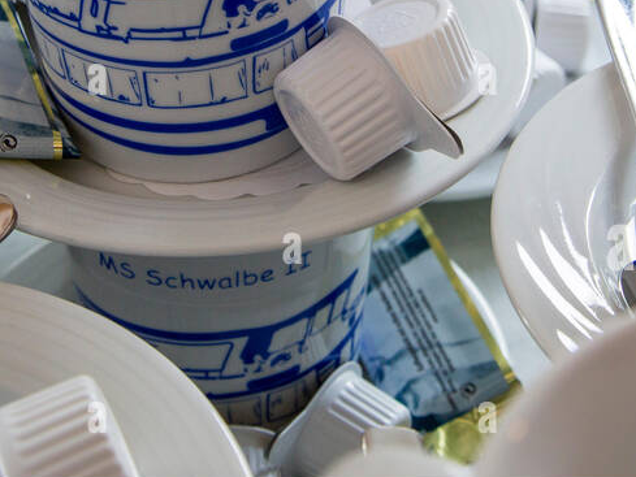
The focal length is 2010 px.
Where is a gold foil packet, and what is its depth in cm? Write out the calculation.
Location: (429, 339)
Opposite edges: (389, 221), (474, 458)
Apparent span = √((474 − 389)² + (458 − 221)²) = 252 px
Actual span ≈ 5.7 cm
Depth = focal length × actual span ÷ apparent span = 2010 × 5.7 ÷ 252 = 45.5 cm
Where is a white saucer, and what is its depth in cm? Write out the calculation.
Location: (315, 202)
Opposite edges: (25, 228), (528, 30)
Apparent span = √((528 − 25)² + (228 − 30)²) = 541 px
Actual span ≈ 10.8 cm
Depth = focal length × actual span ÷ apparent span = 2010 × 10.8 ÷ 541 = 40.1 cm
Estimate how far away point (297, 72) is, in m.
0.398
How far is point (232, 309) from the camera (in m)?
0.424
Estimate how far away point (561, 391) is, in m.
0.284
